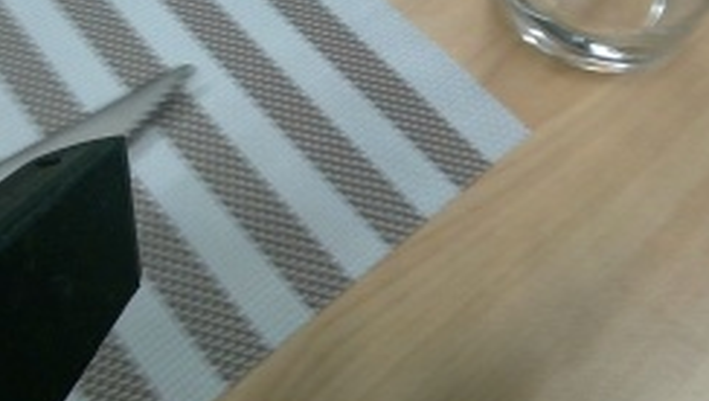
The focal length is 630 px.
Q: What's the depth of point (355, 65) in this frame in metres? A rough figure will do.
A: 0.17 metres
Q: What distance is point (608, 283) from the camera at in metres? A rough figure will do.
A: 0.14 metres
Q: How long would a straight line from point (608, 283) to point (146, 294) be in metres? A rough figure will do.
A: 0.10 metres
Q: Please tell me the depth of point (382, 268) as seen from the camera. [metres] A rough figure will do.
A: 0.14 metres
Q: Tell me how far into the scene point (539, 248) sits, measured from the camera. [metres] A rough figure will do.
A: 0.15 metres
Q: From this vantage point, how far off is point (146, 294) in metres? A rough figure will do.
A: 0.14 metres
